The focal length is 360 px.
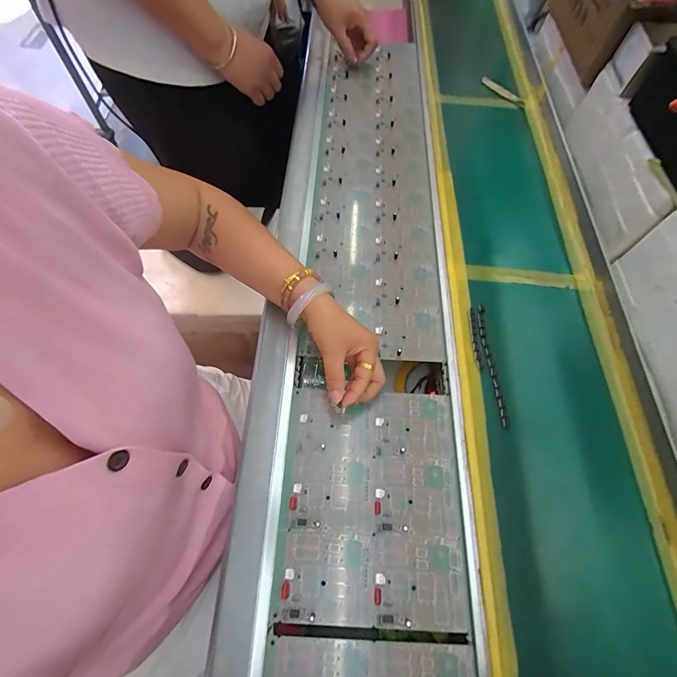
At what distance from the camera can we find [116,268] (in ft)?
0.864

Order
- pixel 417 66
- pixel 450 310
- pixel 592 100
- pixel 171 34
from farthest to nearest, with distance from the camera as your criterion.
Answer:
pixel 417 66
pixel 592 100
pixel 171 34
pixel 450 310

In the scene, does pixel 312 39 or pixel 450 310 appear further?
pixel 312 39

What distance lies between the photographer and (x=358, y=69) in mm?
709

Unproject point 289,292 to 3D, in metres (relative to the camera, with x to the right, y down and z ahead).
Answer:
(-0.053, -0.050, 0.389)

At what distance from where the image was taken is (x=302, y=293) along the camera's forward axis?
39.3cm

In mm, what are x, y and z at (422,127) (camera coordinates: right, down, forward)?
(150, -377, 640)

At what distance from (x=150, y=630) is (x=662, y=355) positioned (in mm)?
675

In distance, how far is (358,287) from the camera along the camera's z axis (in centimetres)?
48.3

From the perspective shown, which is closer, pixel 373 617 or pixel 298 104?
pixel 373 617

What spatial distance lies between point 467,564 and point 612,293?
36.2cm

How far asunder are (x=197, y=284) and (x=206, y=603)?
54.1 cm

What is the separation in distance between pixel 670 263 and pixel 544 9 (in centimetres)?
69.9

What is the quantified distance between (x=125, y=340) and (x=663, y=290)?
603 millimetres

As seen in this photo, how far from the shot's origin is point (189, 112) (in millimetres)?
599

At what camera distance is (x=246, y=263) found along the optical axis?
1.340ft

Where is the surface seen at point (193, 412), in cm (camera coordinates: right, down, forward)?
(-12.7, 6.4, 31.3)

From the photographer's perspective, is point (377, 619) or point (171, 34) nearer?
point (377, 619)

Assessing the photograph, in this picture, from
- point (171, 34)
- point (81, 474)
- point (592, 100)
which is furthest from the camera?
point (592, 100)

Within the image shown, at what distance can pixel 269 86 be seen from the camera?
2.023 feet

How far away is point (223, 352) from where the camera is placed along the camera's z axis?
79.2cm

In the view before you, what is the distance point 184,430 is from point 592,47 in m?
0.846

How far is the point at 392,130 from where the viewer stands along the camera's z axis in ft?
2.089
